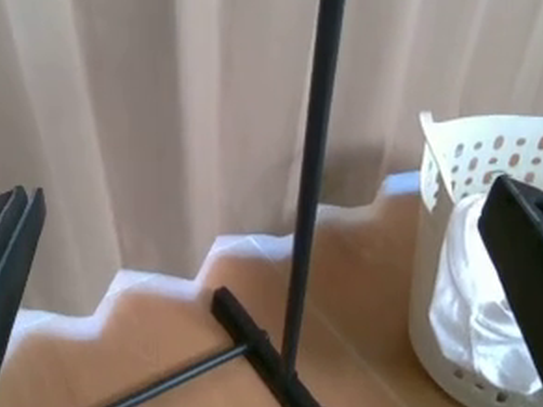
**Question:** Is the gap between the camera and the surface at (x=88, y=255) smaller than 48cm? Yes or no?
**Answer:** No.

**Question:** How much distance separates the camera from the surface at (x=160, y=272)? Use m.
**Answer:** 1.080m.

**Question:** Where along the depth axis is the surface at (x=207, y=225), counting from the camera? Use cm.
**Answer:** 109.2cm.

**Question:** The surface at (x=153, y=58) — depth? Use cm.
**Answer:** 81.8cm.

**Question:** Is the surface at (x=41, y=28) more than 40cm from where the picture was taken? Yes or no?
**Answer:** Yes.

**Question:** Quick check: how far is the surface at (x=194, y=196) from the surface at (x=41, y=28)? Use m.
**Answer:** 0.374m.

